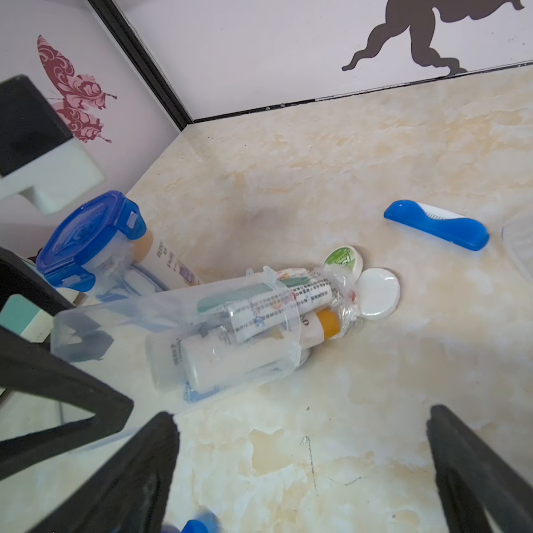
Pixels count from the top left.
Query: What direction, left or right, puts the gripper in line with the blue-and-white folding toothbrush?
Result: right
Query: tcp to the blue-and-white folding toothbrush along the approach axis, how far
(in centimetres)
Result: 21.2
